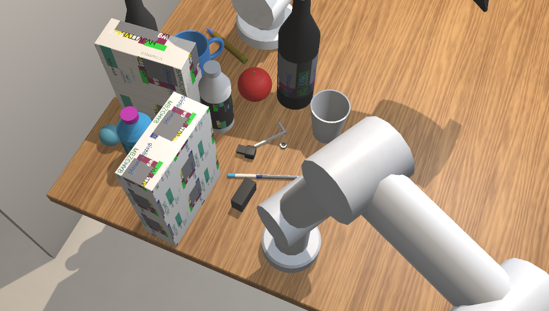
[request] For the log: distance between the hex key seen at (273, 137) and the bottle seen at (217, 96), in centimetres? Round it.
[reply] 16
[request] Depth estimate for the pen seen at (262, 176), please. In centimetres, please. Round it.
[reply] 102
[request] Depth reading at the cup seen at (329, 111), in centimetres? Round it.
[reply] 106
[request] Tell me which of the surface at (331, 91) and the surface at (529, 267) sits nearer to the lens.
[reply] surface at (529, 267)
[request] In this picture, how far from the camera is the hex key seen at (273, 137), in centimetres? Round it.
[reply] 107
